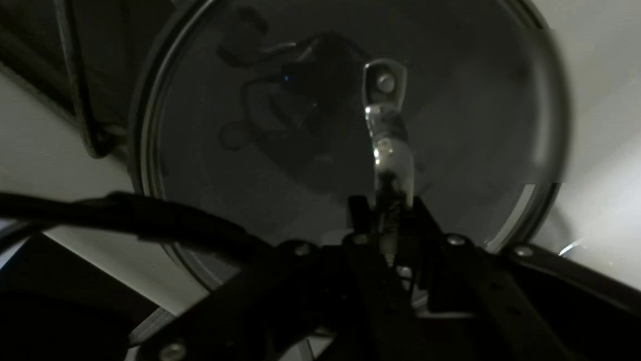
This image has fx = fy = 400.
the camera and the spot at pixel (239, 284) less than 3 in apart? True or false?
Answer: false
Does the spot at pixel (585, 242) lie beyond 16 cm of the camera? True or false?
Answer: true
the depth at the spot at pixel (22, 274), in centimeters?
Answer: 49.5 cm
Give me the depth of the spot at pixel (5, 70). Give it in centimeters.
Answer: 23.7 cm
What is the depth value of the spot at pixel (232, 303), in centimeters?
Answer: 10.0 cm
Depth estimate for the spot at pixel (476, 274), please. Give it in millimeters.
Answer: 105 mm
